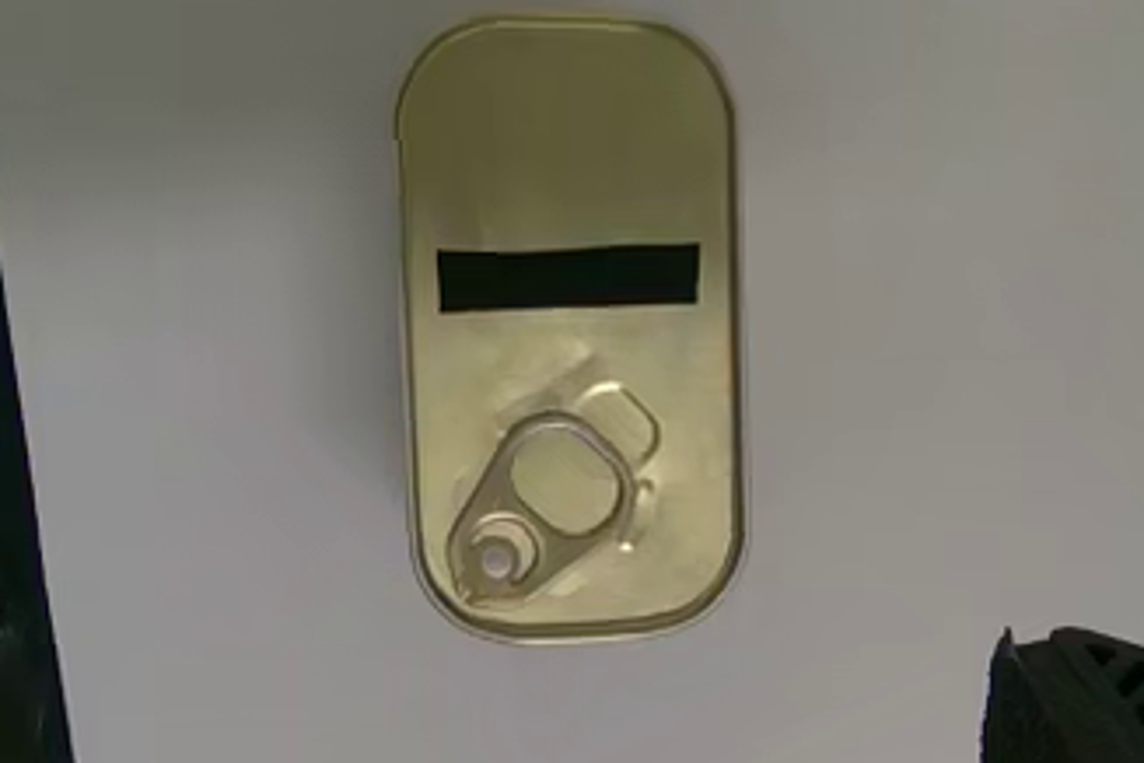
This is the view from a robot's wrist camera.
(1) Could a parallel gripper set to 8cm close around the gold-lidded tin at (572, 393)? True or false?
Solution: true
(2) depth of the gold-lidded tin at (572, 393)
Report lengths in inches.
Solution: approximately 9.0in
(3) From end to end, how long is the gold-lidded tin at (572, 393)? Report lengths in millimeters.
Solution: approximately 100mm
